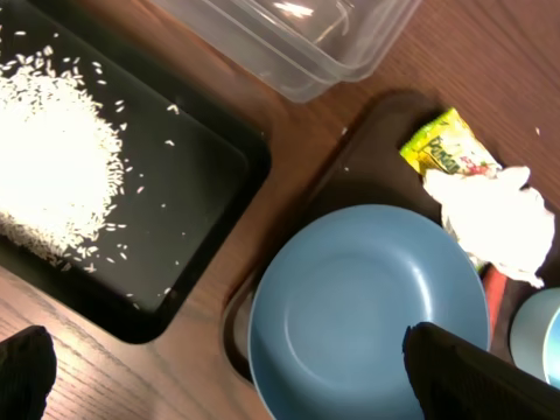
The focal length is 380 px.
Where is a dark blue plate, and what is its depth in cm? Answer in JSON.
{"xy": [370, 274], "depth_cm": 34.1}
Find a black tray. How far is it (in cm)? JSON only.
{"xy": [204, 175], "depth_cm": 32.6}
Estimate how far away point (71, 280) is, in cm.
30.8
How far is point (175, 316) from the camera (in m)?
0.308
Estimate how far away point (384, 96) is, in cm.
35.4
